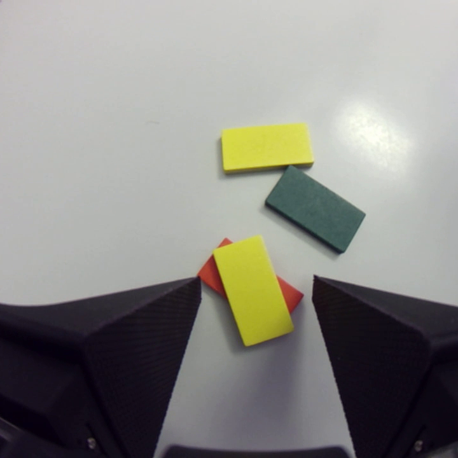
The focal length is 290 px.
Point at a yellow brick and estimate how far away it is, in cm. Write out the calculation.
Pixel: (254, 299)
Opposite edges: (227, 299), (277, 282)
Apparent size = √((277 − 227)² + (299 − 282)²) = 53 px
Physical size ≈ 2.1 cm
Depth = focal length × physical size ÷ apparent size = 290 × 2.1 ÷ 53 = 11.5 cm
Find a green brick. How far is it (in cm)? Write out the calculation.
Pixel: (315, 208)
Opposite edges: (276, 183), (354, 235)
Apparent size = √((354 − 276)² + (235 − 183)²) = 94 px
Physical size ≈ 4.2 cm
Depth = focal length × physical size ÷ apparent size = 290 × 4.2 ÷ 94 = 13.0 cm
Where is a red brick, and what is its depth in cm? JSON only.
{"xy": [210, 275], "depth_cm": 11.9}
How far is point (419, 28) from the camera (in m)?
0.161
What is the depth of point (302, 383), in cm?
11.1
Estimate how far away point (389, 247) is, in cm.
12.5
